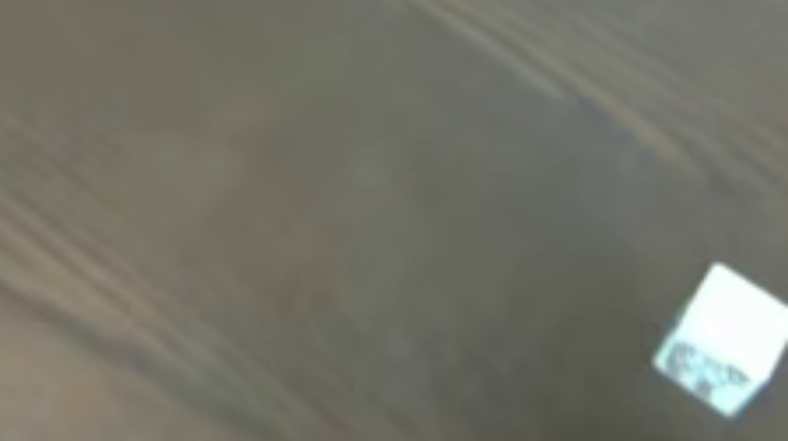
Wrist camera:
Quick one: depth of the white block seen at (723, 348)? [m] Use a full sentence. The range from the camera to the white block seen at (723, 348) is 0.357 metres.
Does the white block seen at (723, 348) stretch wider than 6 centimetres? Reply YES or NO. NO
